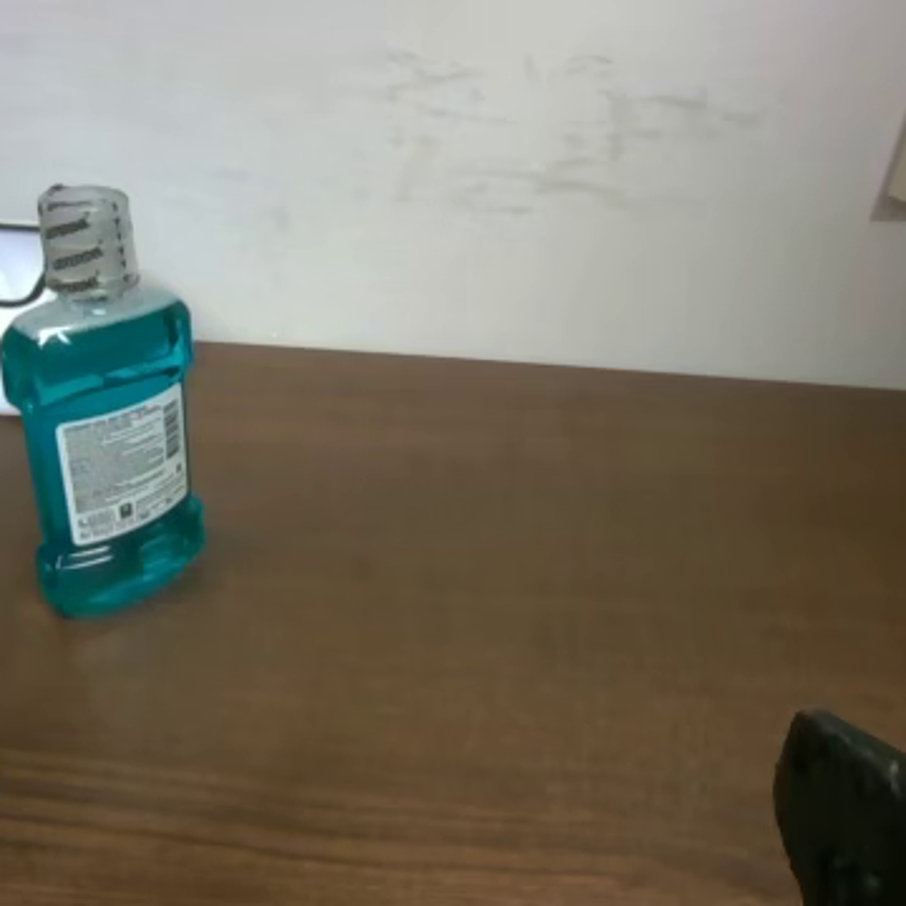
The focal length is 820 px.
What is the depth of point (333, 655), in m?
0.344
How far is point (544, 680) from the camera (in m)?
0.338
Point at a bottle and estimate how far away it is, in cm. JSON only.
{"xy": [96, 351], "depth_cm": 30.5}
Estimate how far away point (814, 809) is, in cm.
8.7
